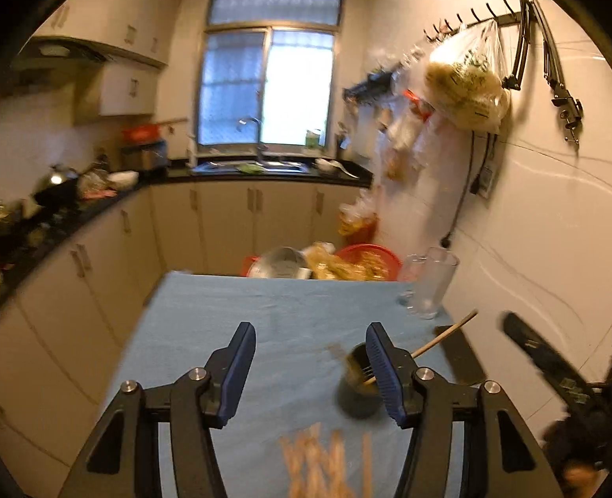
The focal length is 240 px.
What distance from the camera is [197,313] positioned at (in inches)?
17.58

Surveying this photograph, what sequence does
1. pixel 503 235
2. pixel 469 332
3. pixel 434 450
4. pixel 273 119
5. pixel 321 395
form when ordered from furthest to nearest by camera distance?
pixel 273 119
pixel 469 332
pixel 503 235
pixel 321 395
pixel 434 450

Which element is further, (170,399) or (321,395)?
(321,395)

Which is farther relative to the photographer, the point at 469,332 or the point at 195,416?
the point at 469,332

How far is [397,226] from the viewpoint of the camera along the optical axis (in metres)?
1.083

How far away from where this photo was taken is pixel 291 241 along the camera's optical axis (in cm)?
158.1

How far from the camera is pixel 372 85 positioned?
1.088 metres

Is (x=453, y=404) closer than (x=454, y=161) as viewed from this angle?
Yes

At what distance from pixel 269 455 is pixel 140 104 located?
2086 millimetres

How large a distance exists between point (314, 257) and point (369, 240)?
1.922ft

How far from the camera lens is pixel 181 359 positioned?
0.342 m

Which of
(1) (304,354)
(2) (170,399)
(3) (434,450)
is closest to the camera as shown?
(3) (434,450)

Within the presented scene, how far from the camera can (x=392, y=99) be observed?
1.023 m

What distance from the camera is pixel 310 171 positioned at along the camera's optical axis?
58.90 inches

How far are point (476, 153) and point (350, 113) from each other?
1270 millimetres

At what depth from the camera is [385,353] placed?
9.2 centimetres

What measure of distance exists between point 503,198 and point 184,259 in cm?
179.2

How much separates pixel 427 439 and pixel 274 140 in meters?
2.082

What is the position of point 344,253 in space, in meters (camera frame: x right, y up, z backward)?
(0.164, -0.020, -1.030)

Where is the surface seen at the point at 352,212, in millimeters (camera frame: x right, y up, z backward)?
(251, 201, -1295)

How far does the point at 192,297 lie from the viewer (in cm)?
48.6

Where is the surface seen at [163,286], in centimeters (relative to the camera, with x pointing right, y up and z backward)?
(-34.3, -8.3, -50.4)

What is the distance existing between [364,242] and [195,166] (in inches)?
50.10
